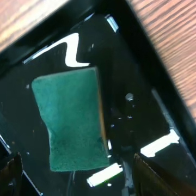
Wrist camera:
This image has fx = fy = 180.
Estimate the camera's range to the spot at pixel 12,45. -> 131 millimeters
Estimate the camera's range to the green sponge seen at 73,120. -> 153 millimeters
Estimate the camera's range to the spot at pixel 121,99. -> 178 millimeters
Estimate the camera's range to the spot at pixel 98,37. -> 165 millimeters
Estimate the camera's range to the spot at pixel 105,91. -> 176 millimeters
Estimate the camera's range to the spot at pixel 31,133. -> 185 millimeters
